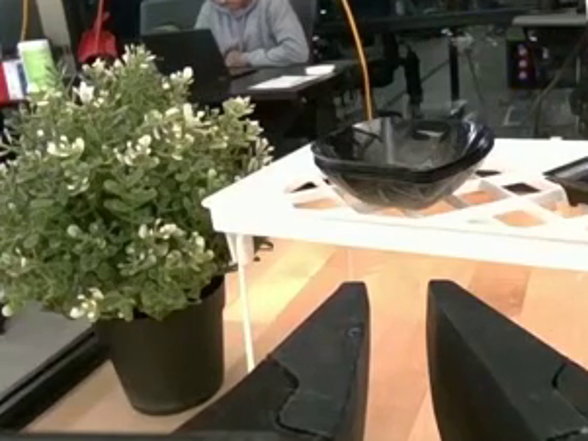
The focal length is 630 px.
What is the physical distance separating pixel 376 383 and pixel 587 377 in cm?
36.2

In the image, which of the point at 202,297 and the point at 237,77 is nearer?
the point at 202,297

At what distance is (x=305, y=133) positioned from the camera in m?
2.669

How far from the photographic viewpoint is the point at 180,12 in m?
3.379

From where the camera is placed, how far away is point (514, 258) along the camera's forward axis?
245 millimetres

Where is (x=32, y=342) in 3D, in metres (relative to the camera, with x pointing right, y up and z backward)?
(-1.004, -0.469, -2.529)

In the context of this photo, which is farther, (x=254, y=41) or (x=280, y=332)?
(x=254, y=41)

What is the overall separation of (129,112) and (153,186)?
0.051 m

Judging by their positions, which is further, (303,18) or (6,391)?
(303,18)

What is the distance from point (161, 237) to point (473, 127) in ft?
0.542

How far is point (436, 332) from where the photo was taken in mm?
93

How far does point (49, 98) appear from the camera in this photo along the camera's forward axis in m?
0.338

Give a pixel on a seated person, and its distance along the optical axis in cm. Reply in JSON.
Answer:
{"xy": [241, 16], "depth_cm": 290.3}

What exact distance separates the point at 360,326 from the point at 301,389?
20 millimetres

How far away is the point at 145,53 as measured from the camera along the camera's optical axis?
14.78 inches

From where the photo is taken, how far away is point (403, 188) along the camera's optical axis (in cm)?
27.1

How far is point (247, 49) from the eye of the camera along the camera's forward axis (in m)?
2.915

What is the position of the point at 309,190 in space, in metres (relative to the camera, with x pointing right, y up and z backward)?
(0.009, 0.016, -0.334)
